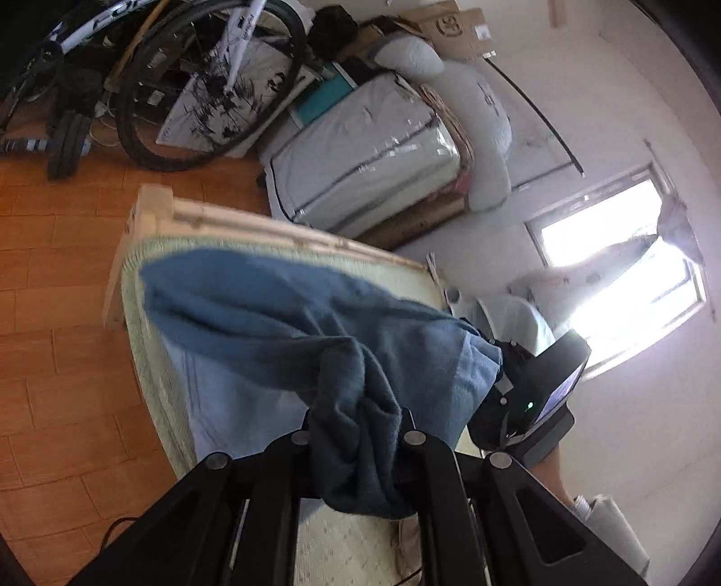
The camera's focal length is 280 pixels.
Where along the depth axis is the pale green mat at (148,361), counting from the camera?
18.8 cm
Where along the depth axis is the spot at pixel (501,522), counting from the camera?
4.6 cm
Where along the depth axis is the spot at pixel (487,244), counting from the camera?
136.4 cm
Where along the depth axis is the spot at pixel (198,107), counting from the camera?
62.2 cm
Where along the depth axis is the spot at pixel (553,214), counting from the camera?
121.1 cm
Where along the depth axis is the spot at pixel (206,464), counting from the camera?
6.6 cm
